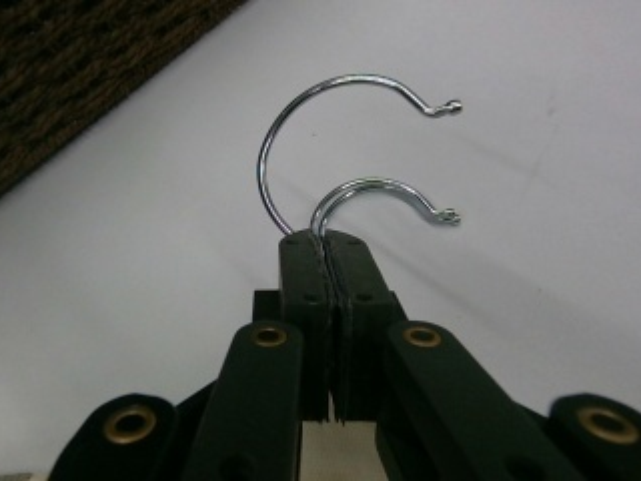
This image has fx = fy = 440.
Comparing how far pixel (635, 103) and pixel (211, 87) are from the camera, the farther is pixel (211, 87).
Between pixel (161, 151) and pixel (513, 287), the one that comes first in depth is pixel (513, 287).
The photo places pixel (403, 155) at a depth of 18.5 cm.
